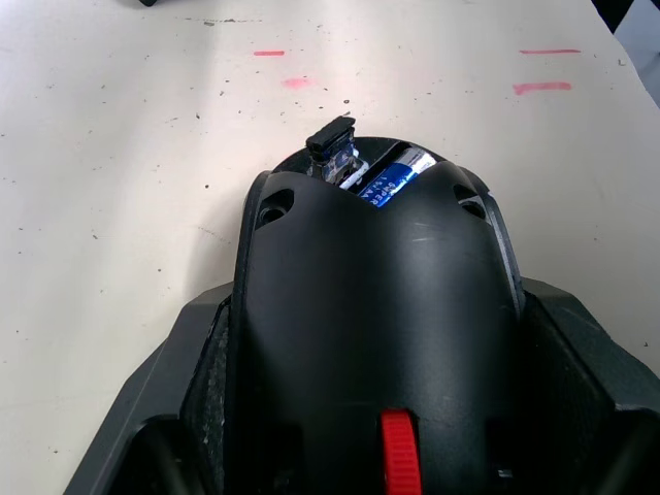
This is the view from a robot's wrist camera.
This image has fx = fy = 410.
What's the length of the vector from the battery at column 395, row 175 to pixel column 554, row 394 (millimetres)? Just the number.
54
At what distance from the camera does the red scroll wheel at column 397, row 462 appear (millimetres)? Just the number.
59
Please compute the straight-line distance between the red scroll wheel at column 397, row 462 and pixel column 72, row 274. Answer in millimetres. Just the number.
94
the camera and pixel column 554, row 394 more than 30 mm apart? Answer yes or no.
Yes.
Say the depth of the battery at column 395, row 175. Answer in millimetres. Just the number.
93
